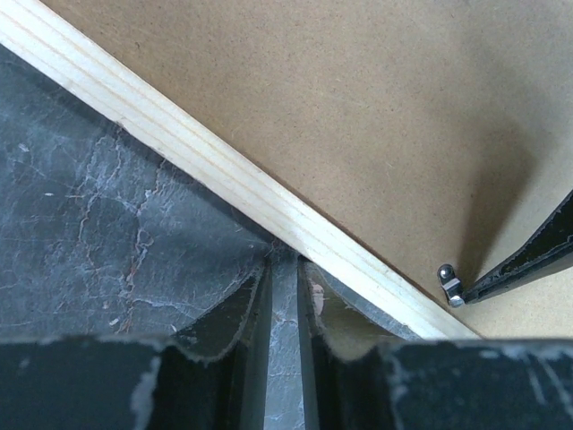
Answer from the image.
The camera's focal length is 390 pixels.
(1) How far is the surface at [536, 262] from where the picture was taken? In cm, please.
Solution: 13.0cm
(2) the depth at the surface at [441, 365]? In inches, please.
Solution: 1.2in
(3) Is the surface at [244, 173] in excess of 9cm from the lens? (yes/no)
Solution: yes
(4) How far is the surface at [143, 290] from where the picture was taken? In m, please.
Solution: 0.142m
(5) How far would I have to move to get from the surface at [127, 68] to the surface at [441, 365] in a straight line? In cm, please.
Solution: 11.8cm
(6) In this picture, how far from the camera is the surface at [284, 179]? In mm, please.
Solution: 136mm
